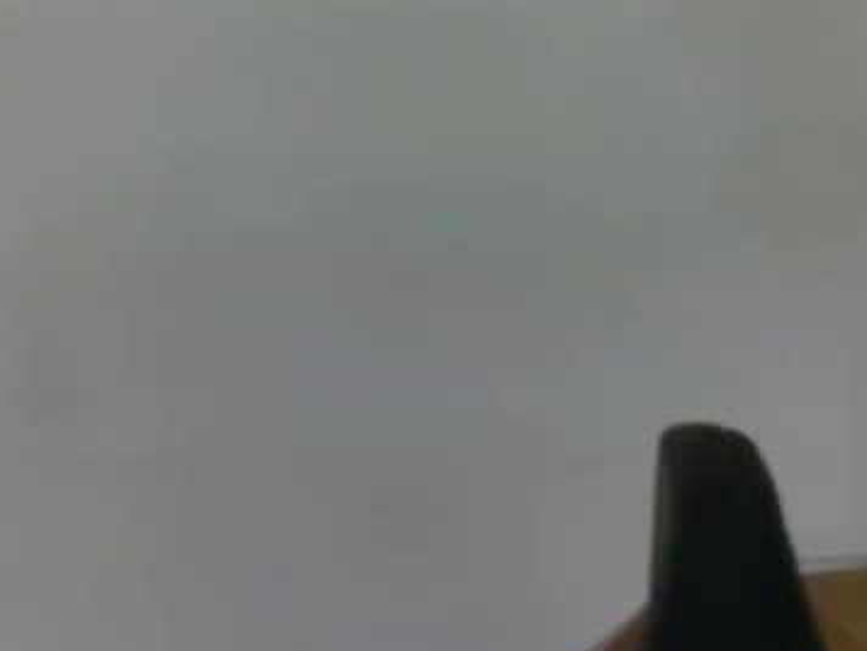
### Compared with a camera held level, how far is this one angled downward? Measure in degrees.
70°.

